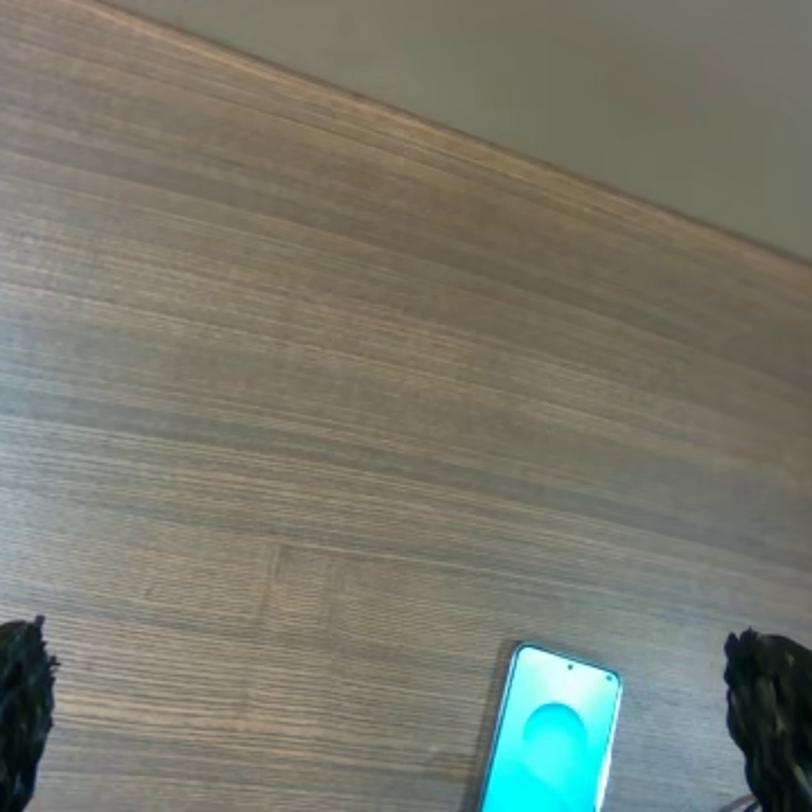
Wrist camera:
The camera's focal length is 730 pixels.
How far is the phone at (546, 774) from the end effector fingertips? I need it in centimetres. The gap is 35.7 cm.
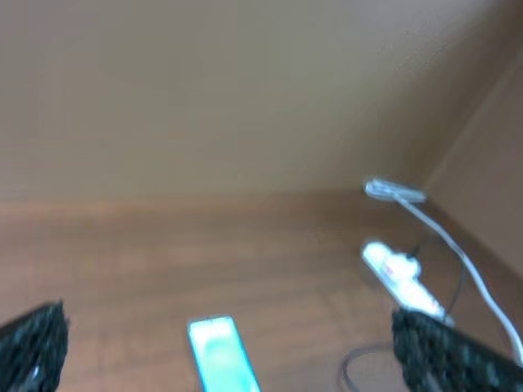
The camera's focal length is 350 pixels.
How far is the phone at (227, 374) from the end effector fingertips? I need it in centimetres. The gap is 41.5 cm.
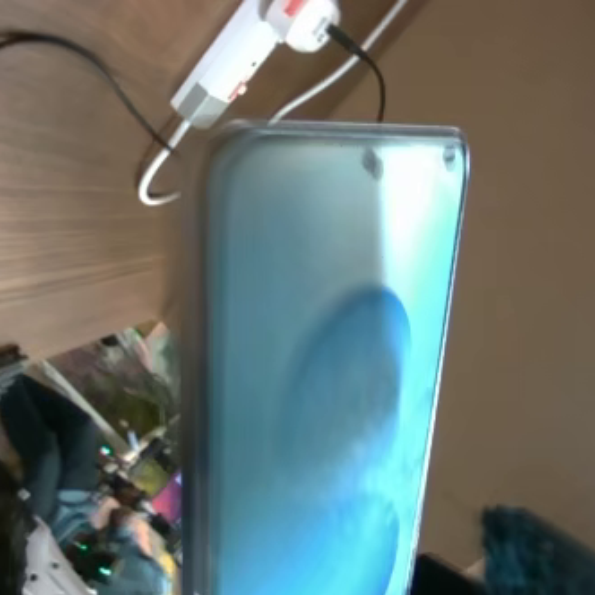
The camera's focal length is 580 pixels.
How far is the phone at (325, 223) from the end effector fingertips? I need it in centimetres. The gap is 5.0 cm.
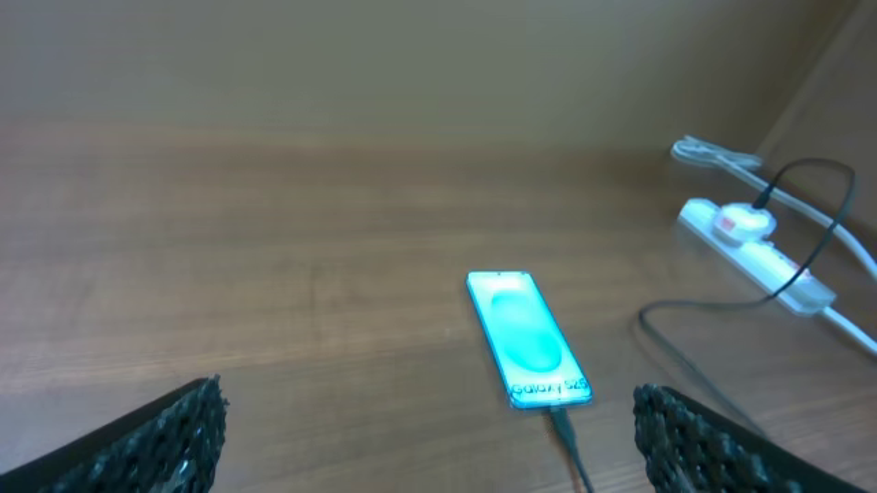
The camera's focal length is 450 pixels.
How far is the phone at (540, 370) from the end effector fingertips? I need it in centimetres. The gap is 27.8 cm.
